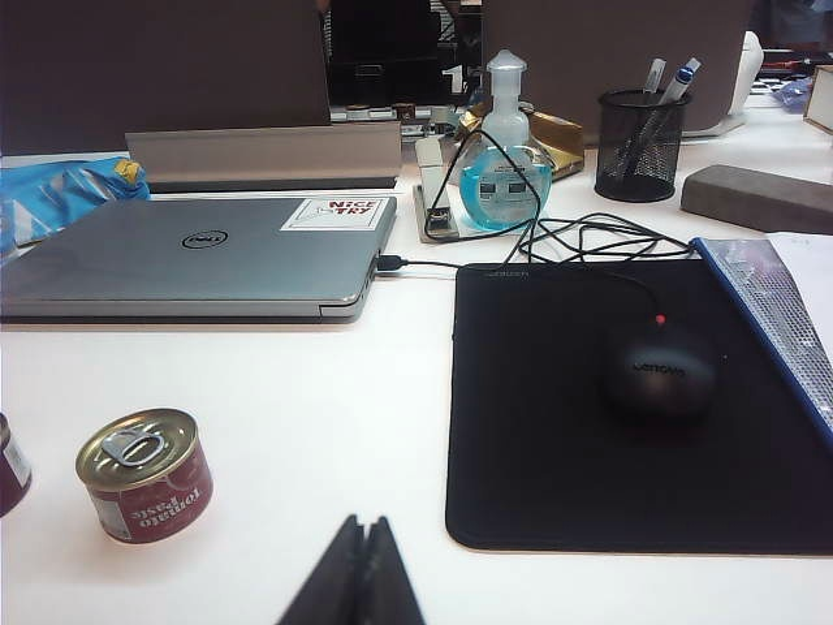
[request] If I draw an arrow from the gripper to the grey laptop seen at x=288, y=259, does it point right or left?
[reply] left
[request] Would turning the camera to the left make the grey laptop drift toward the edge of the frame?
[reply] no
